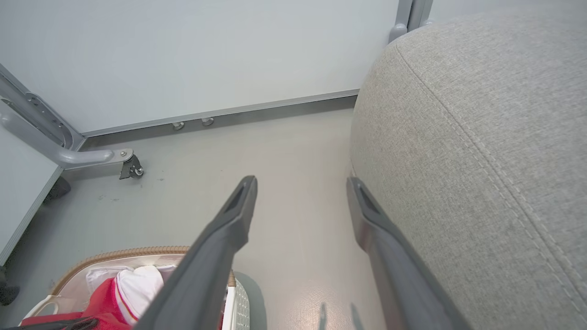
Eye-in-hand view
**Question:** depth check: the point at (422, 160) vs the point at (216, 143), which is farther
[A] the point at (216, 143)
[B] the point at (422, 160)
**Answer:** [A]

**Question:** Give me the range from the camera to the point at (219, 111).
[A] 54.8 inches
[B] 5.7 inches
[C] 25.7 inches
[D] 12.1 inches
**Answer:** [C]

**Question:** how far away is the point at (111, 286) from the camera in this shot
[A] 18.9 inches
[B] 26.7 inches
[C] 13.3 inches
**Answer:** [C]

**Question:** For the point at (327, 293) and the point at (465, 254), which is farther from the camera?
[A] the point at (465, 254)
[B] the point at (327, 293)
**Answer:** [B]

**Question:** is the camera less than 40 inches away from the point at (289, 75)
[A] No
[B] Yes
**Answer:** [B]

**Question:** Say how far the point at (289, 75) is from the point at (111, 286).
[A] 21.9 inches
[B] 3.5 inches
[C] 6.5 inches
[D] 11.9 inches
**Answer:** [A]

